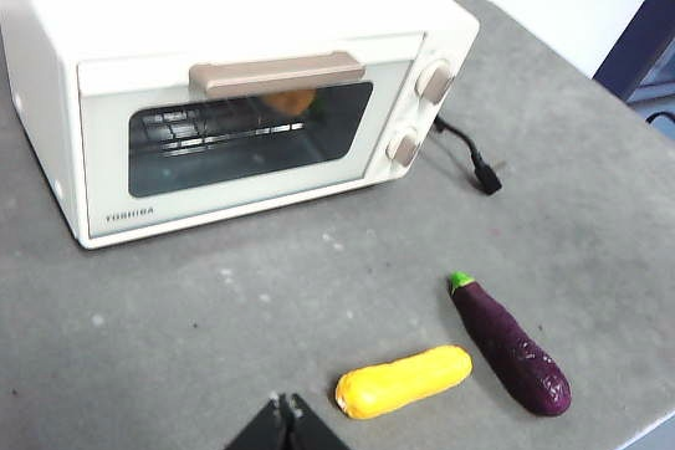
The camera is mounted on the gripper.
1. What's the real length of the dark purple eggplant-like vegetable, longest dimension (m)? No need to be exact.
0.16 metres.
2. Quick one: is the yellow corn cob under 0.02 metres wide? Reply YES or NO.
NO
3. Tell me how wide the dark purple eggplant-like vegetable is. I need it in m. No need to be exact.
Just about 0.04 metres.
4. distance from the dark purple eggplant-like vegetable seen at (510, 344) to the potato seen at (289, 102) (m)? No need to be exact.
The distance is about 0.29 metres.
